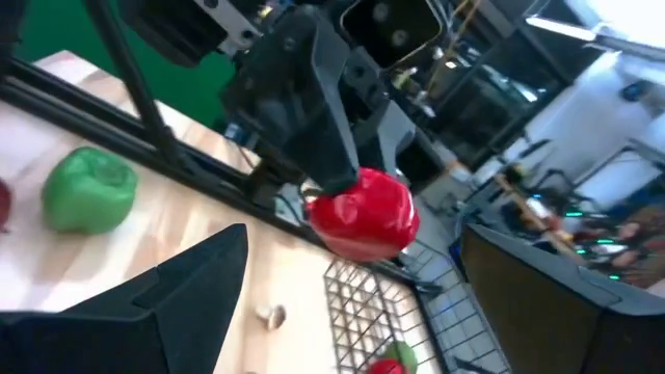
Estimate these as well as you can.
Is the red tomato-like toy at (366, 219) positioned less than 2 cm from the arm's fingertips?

Yep

